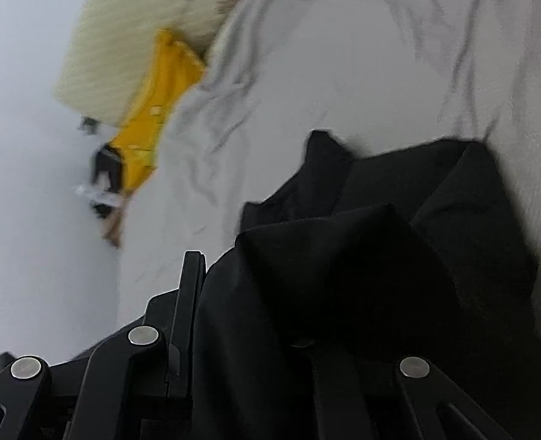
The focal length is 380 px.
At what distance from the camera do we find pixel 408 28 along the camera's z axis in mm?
441

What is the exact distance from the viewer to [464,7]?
361mm

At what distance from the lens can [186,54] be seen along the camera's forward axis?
121.9cm

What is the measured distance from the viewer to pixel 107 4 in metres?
1.129

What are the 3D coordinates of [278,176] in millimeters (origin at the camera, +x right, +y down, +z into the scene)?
(13, -74, 643)

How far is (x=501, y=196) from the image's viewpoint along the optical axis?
0.263 metres

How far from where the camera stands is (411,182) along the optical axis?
35.3 cm

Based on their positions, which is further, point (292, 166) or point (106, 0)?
point (106, 0)

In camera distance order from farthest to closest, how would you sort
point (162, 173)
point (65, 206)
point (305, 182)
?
point (65, 206), point (162, 173), point (305, 182)

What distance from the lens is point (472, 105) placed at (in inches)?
13.48

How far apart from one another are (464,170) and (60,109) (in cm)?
186.2

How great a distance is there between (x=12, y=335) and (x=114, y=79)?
1.192 metres

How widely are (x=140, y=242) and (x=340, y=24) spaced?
91.5cm

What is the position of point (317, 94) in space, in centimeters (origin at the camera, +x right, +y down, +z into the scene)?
(8.0, -20.4, 59.8)

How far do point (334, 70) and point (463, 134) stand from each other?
0.952 feet

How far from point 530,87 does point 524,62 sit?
3.1 cm

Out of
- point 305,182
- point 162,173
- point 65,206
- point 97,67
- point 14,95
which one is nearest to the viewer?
point 305,182

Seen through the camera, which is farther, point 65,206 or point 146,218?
point 65,206

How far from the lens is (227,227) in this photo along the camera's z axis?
28.77 inches

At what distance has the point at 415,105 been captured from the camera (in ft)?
1.362

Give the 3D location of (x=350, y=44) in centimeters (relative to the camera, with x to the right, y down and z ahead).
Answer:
(13.5, -27.1, 54.5)

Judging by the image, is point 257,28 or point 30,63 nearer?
point 257,28

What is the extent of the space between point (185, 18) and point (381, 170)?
3.743ft
